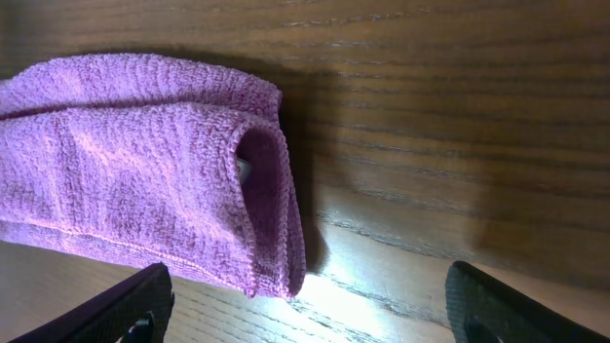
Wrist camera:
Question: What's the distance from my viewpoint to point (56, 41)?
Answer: approx. 19.9cm

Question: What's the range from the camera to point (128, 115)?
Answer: approx. 14.3cm

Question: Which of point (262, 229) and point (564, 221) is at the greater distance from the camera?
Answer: point (262, 229)

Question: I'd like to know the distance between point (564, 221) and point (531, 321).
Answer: approx. 5.1cm

